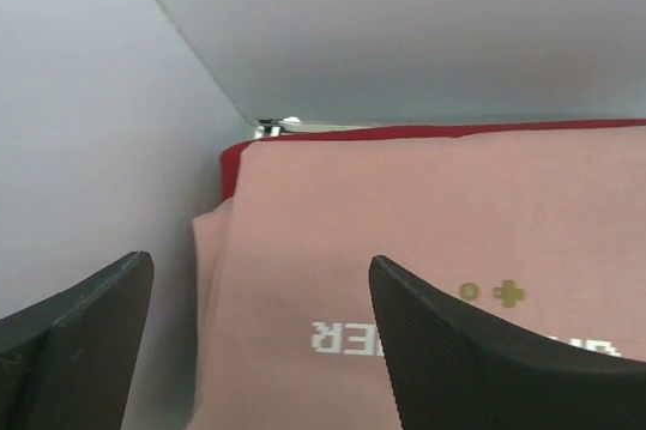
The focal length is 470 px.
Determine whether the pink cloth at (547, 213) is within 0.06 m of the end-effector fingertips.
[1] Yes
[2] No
[2]
